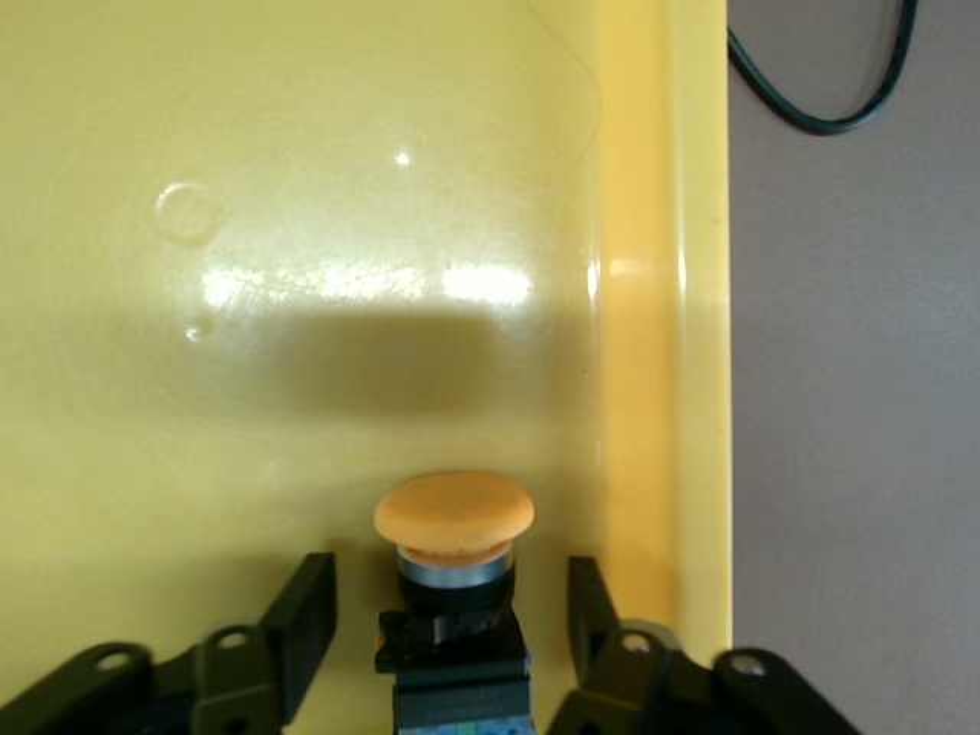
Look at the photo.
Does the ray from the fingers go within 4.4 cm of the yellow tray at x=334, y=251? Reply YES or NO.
NO.
